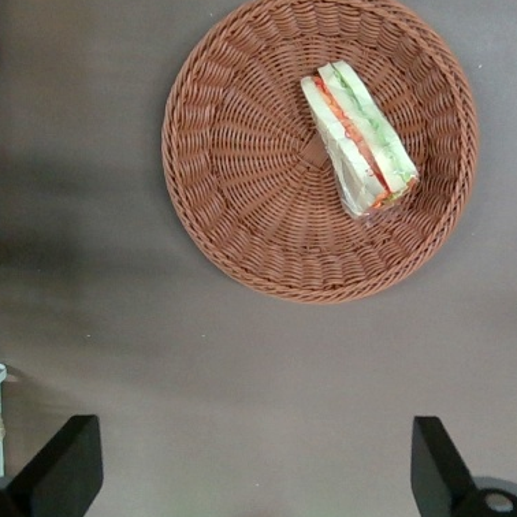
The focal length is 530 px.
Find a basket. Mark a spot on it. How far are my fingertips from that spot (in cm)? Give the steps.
Where the fingertips would meet: at (261, 424), depth ~ 16.3 cm
Basket: at (256, 166), depth ~ 53.8 cm
Ahead = object depth - fingertip depth = 53.8 - 16.3 = 37.5 cm
Right of the fingertips ~ -3.3 cm
Down from the fingertips ~ -14.2 cm
Total distance = sqrt(ahead**2 + right**2 + down**2) = sqrt(37.5**2 + (-3.3)**2 + (-14.2)**2) = 40.2 cm
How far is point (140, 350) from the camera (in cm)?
61.9
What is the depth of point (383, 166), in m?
0.432
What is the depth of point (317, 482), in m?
0.664
